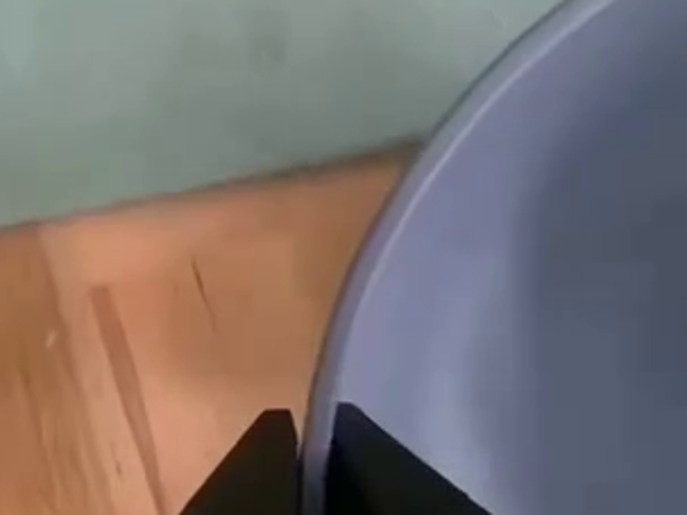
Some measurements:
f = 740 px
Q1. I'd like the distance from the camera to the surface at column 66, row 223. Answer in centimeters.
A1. 15.2cm

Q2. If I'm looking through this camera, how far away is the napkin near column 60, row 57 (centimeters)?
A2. 14.4cm

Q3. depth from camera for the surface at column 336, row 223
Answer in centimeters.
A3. 16.0cm

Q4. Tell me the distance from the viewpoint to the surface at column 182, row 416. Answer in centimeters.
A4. 15.9cm

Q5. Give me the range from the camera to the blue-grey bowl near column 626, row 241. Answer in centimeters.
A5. 12.9cm

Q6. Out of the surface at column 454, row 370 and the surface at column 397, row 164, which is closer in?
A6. The surface at column 454, row 370

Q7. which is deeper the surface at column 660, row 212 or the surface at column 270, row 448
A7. The surface at column 660, row 212

